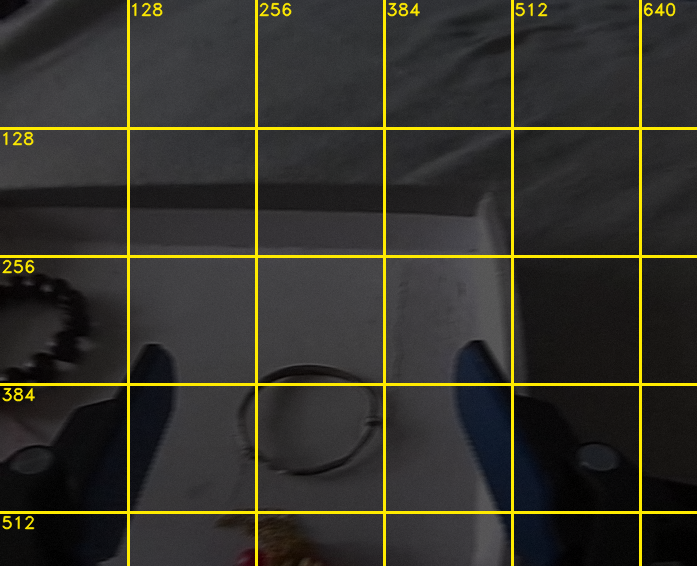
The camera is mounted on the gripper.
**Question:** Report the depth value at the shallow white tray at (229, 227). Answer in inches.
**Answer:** Approximately 10 inches.

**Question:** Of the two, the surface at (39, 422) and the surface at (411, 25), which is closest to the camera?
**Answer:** The surface at (39, 422).

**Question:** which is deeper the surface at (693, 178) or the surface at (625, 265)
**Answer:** The surface at (693, 178).

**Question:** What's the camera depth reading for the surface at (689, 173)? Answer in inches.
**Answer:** Approximately 11 inches.

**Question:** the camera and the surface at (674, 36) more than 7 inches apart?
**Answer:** Yes.

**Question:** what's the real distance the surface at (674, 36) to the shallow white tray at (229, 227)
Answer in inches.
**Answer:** Approximately 18 inches.

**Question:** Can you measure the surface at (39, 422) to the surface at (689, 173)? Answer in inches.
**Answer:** Approximately 14 inches.

